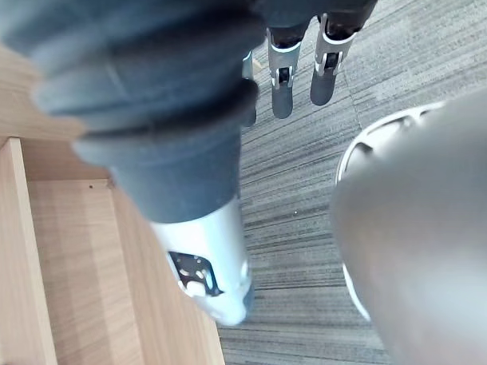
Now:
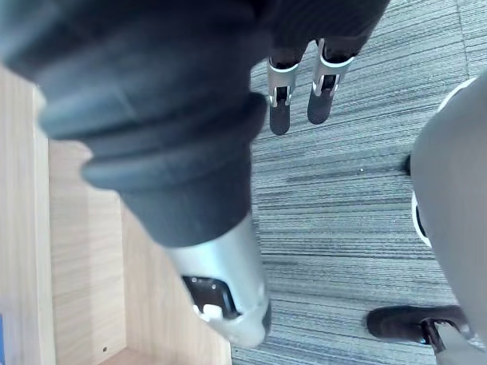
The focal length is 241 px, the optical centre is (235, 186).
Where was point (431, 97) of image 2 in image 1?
[334, 146]
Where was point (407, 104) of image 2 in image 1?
[318, 154]
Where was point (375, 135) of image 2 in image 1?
[300, 182]
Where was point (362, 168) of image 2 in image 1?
[296, 211]
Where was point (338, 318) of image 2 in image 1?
[301, 342]
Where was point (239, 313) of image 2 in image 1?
moved
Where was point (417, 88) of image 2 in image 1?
[322, 140]
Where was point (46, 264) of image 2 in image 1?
[49, 337]
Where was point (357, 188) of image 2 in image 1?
[295, 228]
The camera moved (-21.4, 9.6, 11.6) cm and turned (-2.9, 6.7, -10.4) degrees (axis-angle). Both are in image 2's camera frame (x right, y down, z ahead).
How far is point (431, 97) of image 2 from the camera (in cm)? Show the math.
Same point in image 1: (334, 146)
Lens distortion: small
Corrected for the turn = (334, 146) rotated by (2.9, -6.7, 10.4) degrees = (310, 151)
Disparity in x = 310 - 431 = -121 px
Pixels from centre = 310 - 235 = 75 px
Depth = (focal length × move right - pixels from centre × move ahead) / disparity = (241 × (-21.4) - 75 × 11.6) / (-121) = (-5157.4 - 870) / (-121) = -6027.4 / (-121) = 49.8 cm
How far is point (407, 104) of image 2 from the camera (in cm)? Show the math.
Same point in image 1: (318, 154)
Lens distortion: small
Corrected for the turn = (318, 154) rotated by (2.9, -6.7, 10.4) degrees = (293, 155)
Disparity in x = 293 - 407 = -114 px
Pixels from centre = 293 - 235 = 58 px
Depth = (focal length × move right - pixels from centre × move ahead) / disparity = (241 × (-21.4) - 58 × 11.6) / (-114) = (-5157.4 - 672.8) / (-114) = -5830.2 / (-114) = 51.1 cm
